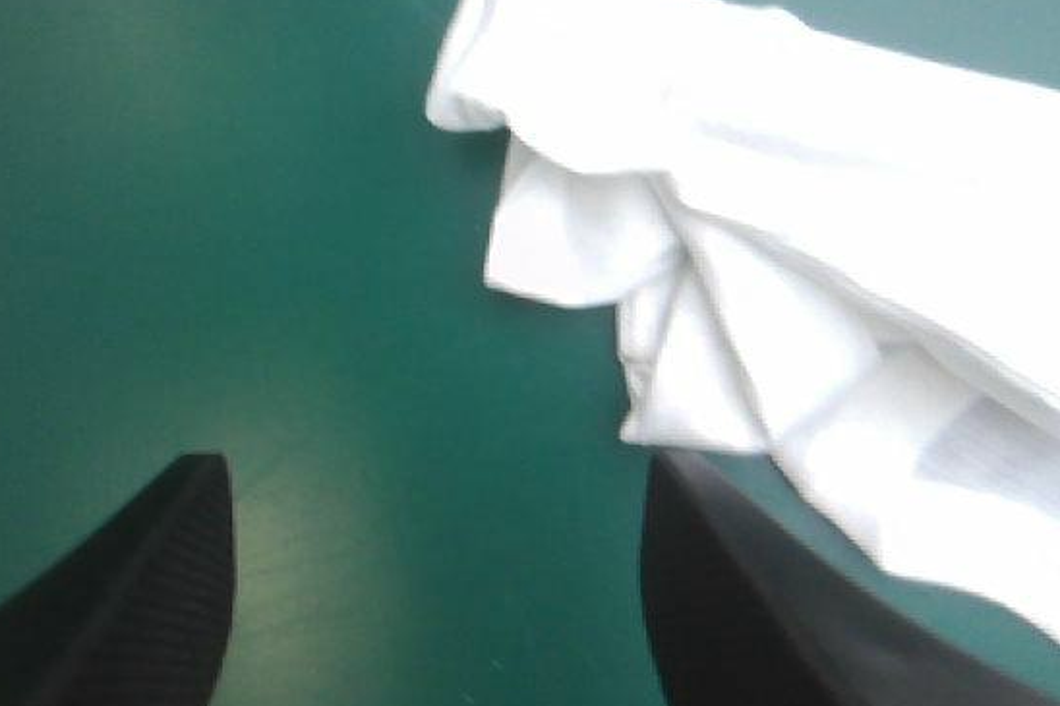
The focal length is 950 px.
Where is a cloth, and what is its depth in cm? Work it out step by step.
Location: (815, 219)
Edges: (718, 450), (845, 40)
Span in the image = sqrt((845 - 718)^2 + (450 - 40)^2) = 429 px
Real span: about 11.3 cm
Distance = focal length * real span / span in the image = 950 * 11.3 / 429 = 25.0 cm
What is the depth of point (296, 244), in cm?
30.1
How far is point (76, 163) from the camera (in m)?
0.317
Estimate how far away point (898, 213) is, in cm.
24.6
